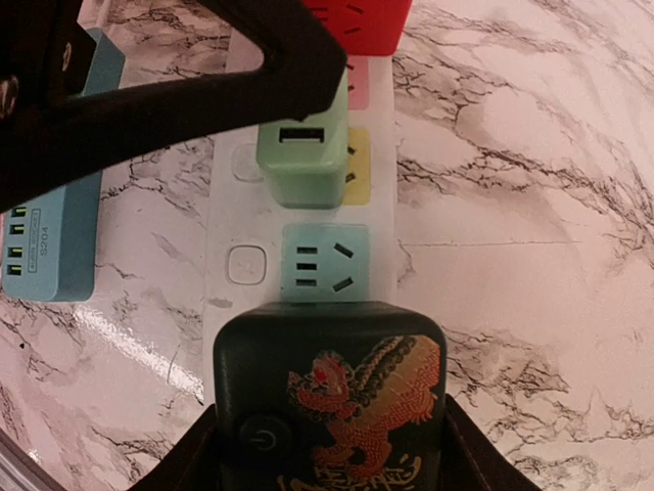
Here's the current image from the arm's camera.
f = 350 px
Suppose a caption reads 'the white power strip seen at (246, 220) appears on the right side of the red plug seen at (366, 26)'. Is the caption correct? no
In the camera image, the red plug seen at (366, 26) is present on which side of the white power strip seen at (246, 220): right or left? right
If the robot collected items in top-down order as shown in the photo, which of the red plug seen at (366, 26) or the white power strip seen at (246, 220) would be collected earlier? the red plug
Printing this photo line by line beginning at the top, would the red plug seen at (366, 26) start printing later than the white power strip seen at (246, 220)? no
